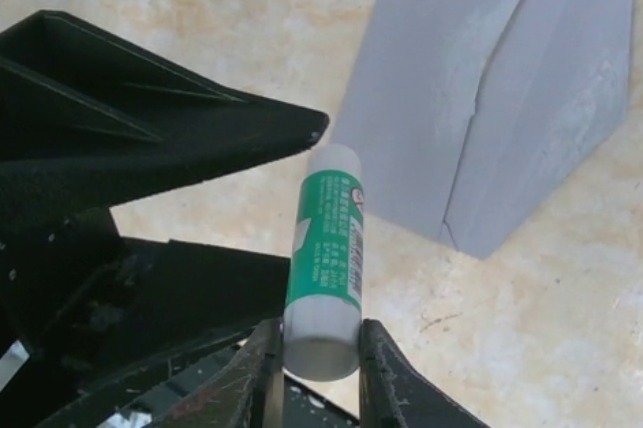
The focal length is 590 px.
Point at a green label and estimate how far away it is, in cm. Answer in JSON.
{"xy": [329, 220], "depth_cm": 16.0}
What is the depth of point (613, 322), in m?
0.358
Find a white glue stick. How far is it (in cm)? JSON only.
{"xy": [321, 308], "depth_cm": 13.9}
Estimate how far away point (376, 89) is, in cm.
38.9
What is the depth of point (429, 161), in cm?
38.2
